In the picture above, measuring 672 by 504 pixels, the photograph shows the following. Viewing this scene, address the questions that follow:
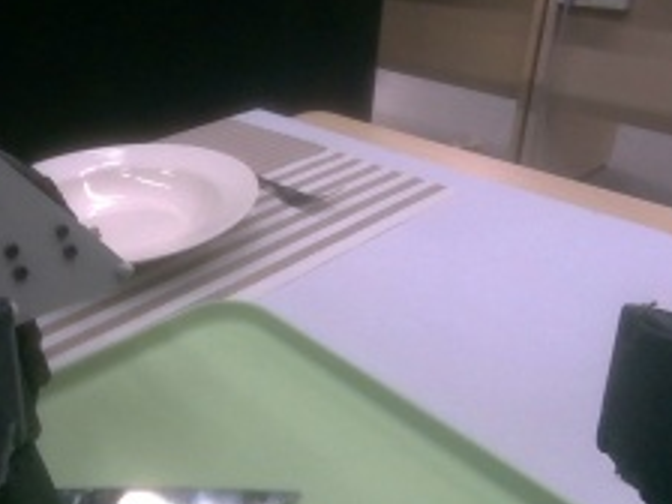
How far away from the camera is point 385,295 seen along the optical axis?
16.60 inches

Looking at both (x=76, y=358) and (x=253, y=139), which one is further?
(x=253, y=139)

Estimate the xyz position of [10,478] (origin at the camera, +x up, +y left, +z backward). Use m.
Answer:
(-0.086, 0.123, -0.229)

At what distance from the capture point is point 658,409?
0.297 feet

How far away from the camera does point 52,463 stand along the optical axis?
28.6 centimetres

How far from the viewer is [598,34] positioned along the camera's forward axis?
1314 millimetres

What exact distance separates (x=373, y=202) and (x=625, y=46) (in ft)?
3.142

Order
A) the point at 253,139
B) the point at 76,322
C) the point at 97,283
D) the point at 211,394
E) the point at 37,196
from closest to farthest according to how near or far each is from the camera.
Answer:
the point at 37,196
the point at 97,283
the point at 211,394
the point at 76,322
the point at 253,139

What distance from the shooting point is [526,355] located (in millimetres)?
376

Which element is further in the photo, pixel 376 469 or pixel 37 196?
pixel 376 469

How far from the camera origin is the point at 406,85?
166.8 centimetres

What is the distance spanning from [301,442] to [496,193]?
1.075 feet

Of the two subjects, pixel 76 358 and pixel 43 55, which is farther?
pixel 43 55

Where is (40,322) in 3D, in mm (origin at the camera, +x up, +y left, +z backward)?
(-43, 183, -381)

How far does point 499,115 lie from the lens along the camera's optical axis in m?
1.513

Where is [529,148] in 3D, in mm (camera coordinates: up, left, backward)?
(222, -411, -1488)

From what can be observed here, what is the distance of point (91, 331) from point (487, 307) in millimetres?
243

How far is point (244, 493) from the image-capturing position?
0.277 meters

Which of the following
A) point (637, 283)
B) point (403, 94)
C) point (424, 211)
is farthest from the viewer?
point (403, 94)

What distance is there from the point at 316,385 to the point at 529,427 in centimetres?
10.6

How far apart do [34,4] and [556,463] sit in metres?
0.640

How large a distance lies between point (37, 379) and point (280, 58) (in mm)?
743

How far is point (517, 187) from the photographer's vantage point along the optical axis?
575mm
